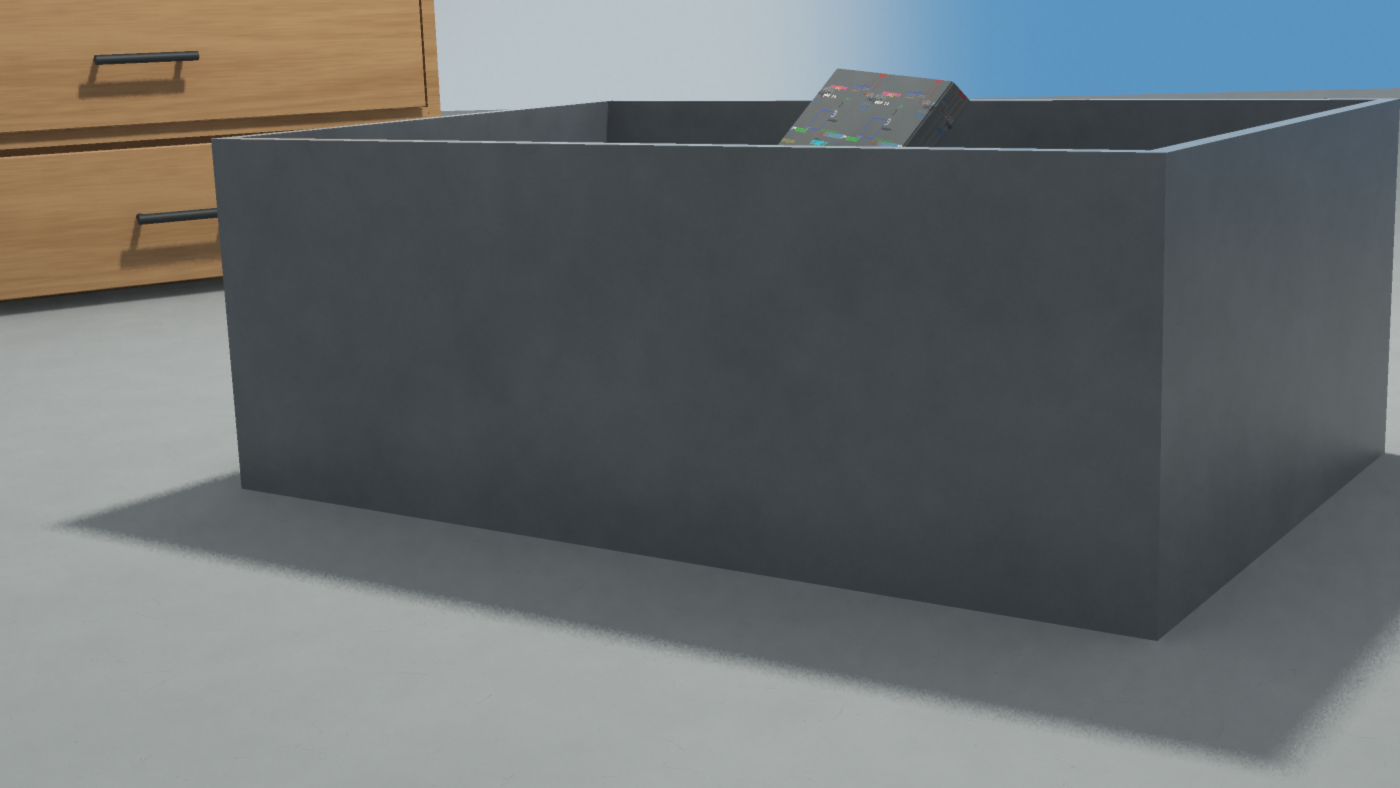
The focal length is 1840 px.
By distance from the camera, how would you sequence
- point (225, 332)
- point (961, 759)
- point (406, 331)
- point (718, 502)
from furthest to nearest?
1. point (225, 332)
2. point (406, 331)
3. point (718, 502)
4. point (961, 759)

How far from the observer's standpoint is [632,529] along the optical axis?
3.254ft

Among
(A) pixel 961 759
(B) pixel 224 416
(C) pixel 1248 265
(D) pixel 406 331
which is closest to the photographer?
(A) pixel 961 759

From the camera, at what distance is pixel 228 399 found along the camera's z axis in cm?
144.4

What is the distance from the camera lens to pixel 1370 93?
5.075 metres

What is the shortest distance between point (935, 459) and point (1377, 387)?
39.2cm

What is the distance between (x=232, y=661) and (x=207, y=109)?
53.67 inches

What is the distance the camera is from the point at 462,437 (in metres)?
1.049

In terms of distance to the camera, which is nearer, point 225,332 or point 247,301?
point 247,301

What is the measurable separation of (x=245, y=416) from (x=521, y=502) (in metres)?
0.222

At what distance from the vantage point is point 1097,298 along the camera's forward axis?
0.818 m

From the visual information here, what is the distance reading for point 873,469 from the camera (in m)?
0.900

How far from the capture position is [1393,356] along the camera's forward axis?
4.774ft

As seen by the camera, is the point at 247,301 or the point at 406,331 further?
the point at 247,301

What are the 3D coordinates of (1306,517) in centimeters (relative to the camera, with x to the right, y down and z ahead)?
(33.6, 6.8, 102.0)

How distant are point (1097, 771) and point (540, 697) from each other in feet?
0.783

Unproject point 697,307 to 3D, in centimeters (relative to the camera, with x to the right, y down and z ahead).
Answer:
(-0.1, -4.4, 94.0)

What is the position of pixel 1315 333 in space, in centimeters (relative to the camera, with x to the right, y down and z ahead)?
(33.6, -3.3, 100.3)

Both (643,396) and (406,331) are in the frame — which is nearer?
(643,396)

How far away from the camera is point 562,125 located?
1.384 meters

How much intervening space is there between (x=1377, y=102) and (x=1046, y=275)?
14.50 inches

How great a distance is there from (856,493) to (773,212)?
14.4 centimetres

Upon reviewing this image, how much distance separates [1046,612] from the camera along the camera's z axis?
0.861 meters
